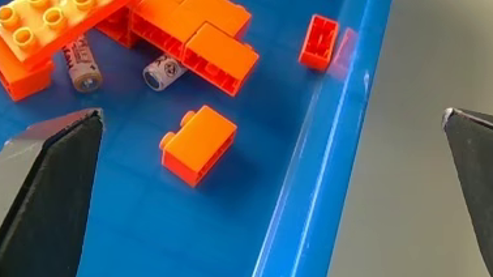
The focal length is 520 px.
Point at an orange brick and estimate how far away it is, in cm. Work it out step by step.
Position in the image: (205, 135)
Endpoints: (172, 171), (220, 113)
Span in the image = sqrt((220 - 172)^2 + (171 - 113)^2) = 75 px
Real span: about 3.1 cm
Depth = focal length * real span / span in the image = 520 * 3.1 / 75 = 21.5 cm
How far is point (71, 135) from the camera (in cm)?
8.5
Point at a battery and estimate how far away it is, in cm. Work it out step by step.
Position in the image: (162, 72)
Endpoints: (149, 85), (175, 59)
Span in the image = sqrt((175 - 149)^2 + (85 - 59)^2) = 37 px
Real span: about 1.7 cm
Depth = focal length * real span / span in the image = 520 * 1.7 / 37 = 23.9 cm
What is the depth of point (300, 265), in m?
0.15
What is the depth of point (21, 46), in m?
0.21
